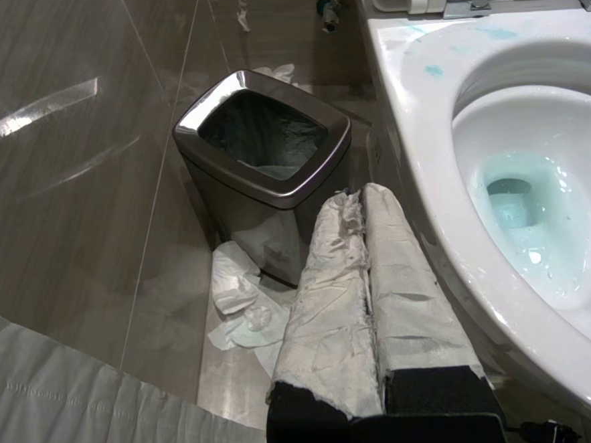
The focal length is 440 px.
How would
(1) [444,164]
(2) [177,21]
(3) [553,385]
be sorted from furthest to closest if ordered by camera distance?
1. (2) [177,21]
2. (1) [444,164]
3. (3) [553,385]

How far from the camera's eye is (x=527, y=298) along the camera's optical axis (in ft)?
1.112

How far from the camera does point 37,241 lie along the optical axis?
1.168 feet

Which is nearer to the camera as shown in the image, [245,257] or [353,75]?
[245,257]

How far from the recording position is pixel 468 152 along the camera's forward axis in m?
0.505

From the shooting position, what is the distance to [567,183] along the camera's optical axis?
54.5 cm

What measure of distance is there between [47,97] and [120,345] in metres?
0.262

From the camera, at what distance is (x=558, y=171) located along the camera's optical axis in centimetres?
54.7

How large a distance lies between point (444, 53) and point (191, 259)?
0.485m

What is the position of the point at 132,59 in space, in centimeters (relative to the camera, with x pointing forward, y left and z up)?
(53.3, 19.6, 19.7)

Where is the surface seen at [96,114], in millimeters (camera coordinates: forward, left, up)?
(450, 202, 110)

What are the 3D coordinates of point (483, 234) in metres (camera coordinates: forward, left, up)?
(0.374, -0.167, -0.012)

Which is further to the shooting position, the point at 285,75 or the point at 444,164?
the point at 285,75

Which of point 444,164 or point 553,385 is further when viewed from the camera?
point 444,164

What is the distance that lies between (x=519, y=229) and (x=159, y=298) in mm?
490

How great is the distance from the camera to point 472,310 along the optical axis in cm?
35.9

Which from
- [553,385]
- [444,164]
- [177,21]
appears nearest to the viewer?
[553,385]

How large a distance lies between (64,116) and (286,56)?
26.88 inches

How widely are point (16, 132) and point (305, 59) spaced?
2.487 feet

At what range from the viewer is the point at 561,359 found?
0.310 meters

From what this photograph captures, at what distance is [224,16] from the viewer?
0.922 m

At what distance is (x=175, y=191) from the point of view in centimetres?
66.7

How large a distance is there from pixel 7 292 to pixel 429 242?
347mm
